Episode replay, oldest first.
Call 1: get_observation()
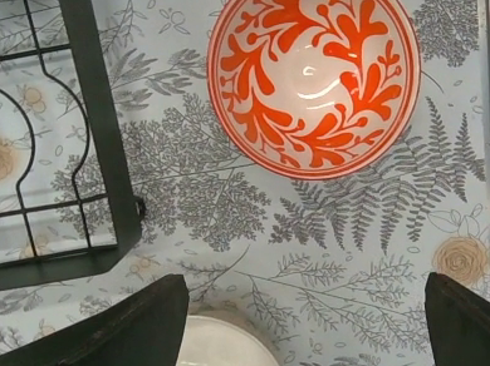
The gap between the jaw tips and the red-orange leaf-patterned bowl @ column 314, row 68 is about 7.6 inches.
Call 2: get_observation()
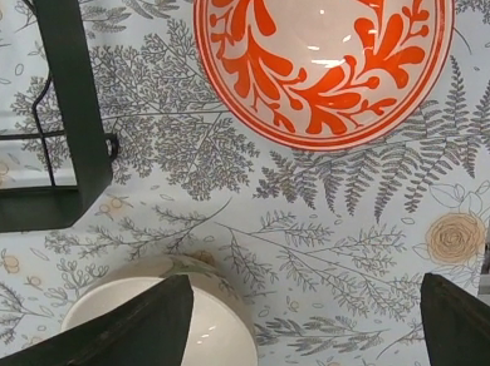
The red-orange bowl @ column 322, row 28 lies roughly 6.4 inches from the fingertips.
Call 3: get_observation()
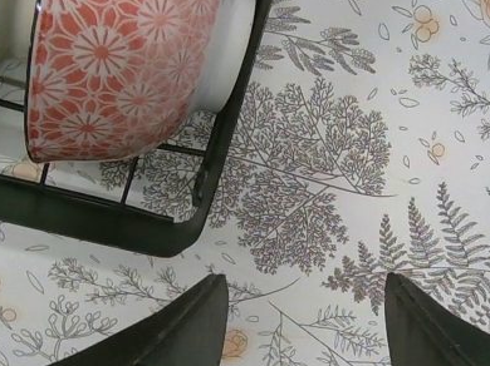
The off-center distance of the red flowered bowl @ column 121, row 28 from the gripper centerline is 1.9 inches to the left.
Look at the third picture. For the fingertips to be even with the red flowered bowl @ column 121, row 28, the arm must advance 1.6 inches.
